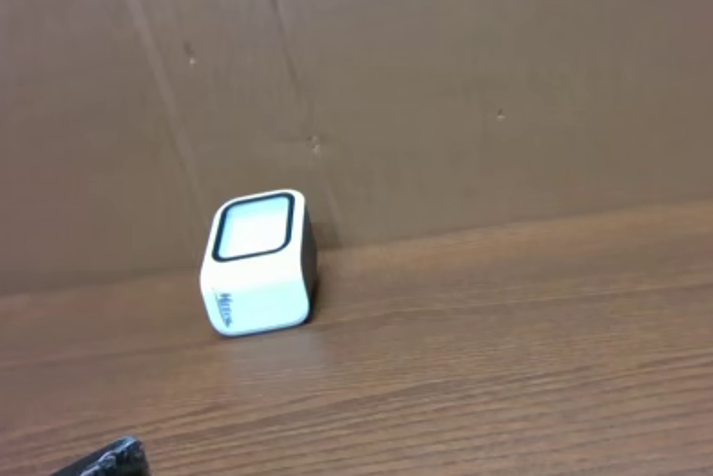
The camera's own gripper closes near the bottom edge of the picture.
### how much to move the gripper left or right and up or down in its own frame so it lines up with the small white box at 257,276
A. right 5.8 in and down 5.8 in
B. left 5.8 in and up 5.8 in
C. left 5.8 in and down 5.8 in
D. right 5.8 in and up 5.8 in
C

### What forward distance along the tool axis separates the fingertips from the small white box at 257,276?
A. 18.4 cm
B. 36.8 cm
B

